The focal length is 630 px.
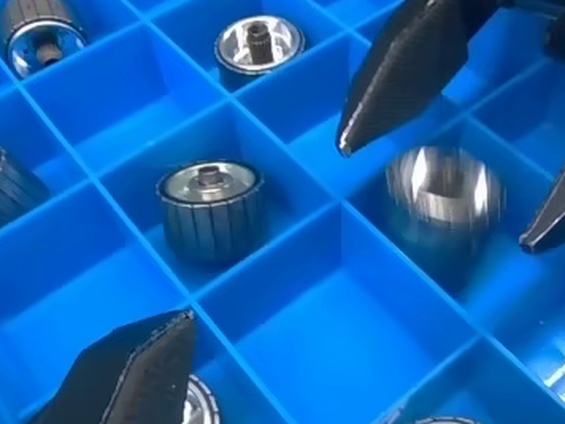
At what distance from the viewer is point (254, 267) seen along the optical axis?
7.01 inches

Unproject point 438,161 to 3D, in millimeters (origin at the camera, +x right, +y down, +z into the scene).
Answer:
(47, -15, 187)

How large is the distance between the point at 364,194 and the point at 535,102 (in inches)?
3.12

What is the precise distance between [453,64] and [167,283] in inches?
4.19

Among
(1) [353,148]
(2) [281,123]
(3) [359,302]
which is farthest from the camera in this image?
(2) [281,123]

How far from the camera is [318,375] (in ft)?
0.604

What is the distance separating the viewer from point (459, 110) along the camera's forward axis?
21.1 cm

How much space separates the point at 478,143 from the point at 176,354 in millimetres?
138

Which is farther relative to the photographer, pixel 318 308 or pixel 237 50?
pixel 237 50

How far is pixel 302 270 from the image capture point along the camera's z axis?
193 millimetres

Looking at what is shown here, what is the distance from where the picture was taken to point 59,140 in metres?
0.213

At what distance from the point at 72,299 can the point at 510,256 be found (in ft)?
0.475

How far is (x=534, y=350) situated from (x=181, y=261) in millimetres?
115

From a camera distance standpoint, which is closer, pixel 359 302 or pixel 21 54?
pixel 359 302

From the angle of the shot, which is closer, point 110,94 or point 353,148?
point 353,148

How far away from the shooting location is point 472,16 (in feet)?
0.602

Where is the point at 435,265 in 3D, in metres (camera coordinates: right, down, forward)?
(0.046, 0.016, 0.185)

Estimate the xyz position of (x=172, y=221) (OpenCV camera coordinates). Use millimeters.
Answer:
(-34, 3, 200)

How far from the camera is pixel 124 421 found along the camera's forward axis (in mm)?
71

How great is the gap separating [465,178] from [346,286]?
5.1 centimetres

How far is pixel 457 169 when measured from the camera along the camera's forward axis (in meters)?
0.185

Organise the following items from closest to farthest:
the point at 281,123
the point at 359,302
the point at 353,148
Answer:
the point at 353,148 → the point at 359,302 → the point at 281,123

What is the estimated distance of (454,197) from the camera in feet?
0.588
